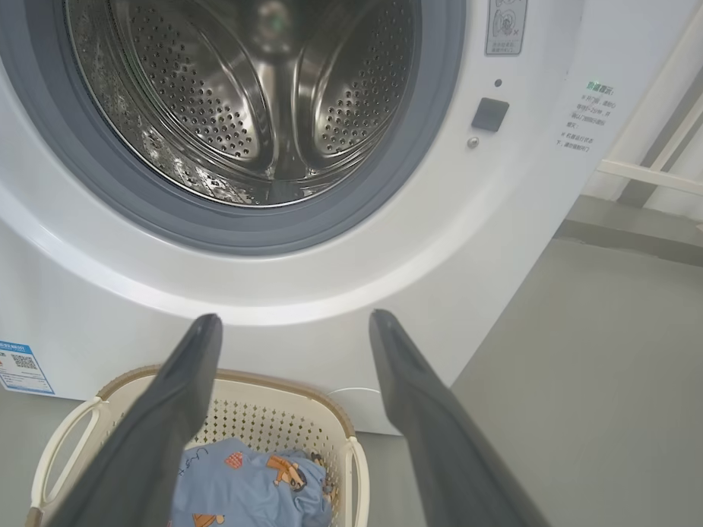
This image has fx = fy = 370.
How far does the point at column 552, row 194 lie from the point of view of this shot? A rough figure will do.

313 mm

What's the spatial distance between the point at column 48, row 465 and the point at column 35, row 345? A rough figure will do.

150 mm

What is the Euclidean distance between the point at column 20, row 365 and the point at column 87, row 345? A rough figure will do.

108 mm

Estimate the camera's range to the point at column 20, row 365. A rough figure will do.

395 mm

